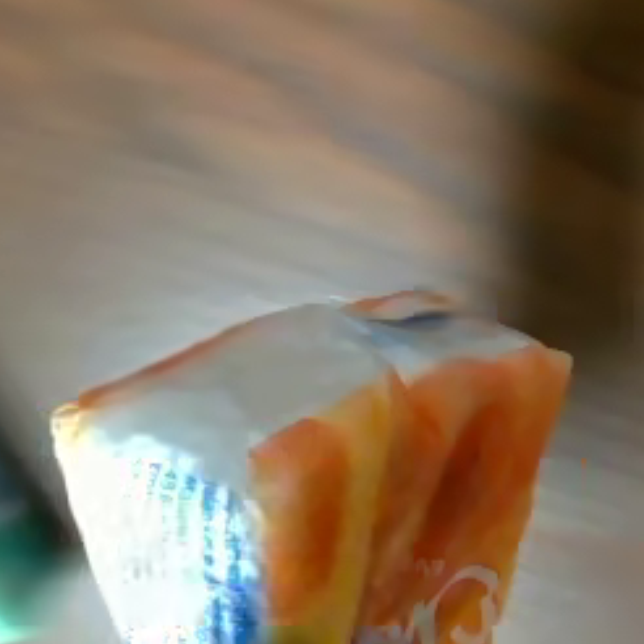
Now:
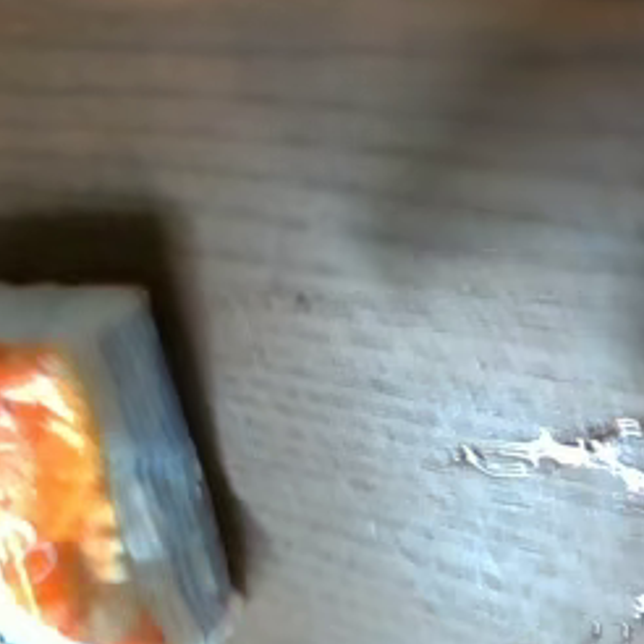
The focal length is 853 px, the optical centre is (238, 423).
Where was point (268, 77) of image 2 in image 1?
out of view
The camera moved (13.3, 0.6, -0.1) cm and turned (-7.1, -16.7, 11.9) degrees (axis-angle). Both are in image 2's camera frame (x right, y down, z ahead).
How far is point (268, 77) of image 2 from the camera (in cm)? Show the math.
In image 1: out of view, so can't triangulate
Estimated depth ≈ 10.9 cm
